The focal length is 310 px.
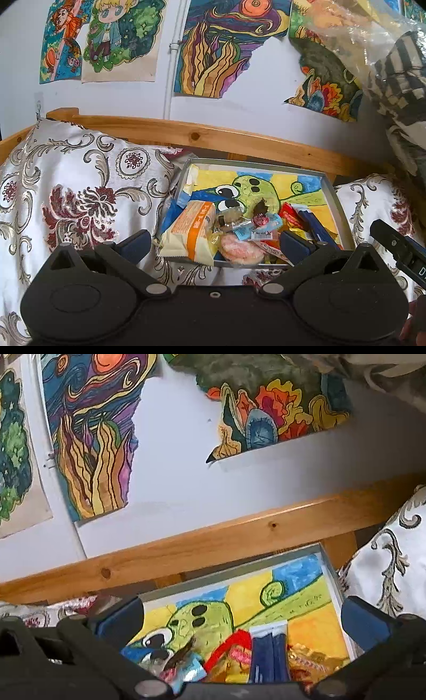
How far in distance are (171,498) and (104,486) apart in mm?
129

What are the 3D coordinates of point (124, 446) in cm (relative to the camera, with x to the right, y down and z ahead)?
(-15.2, -13.5, 50.3)

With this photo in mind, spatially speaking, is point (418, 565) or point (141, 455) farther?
point (141, 455)

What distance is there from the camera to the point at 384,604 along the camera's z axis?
256 mm

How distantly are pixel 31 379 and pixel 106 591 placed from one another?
457 mm

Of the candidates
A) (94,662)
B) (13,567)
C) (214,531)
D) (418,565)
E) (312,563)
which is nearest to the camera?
(94,662)

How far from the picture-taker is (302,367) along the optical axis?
16.20 inches

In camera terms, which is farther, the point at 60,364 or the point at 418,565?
the point at 60,364

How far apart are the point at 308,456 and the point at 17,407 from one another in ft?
1.939

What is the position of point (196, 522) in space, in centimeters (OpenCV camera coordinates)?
(-2.8, -0.8, 51.0)

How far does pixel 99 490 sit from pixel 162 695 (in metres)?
0.525

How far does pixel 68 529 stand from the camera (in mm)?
569

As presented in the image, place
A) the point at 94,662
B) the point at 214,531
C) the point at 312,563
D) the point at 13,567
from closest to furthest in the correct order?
the point at 94,662, the point at 312,563, the point at 214,531, the point at 13,567

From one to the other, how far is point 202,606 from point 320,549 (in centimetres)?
18.0

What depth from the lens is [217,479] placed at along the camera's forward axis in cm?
48.6

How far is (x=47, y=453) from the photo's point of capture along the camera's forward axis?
1.761ft

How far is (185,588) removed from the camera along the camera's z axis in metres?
0.453

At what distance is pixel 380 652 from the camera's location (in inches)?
2.53

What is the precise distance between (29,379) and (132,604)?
2.052 ft

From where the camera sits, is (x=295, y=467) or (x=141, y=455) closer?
(x=295, y=467)

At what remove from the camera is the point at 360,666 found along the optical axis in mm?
60

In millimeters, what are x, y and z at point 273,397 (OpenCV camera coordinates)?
(89, -198, 436)

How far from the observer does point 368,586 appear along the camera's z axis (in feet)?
0.946
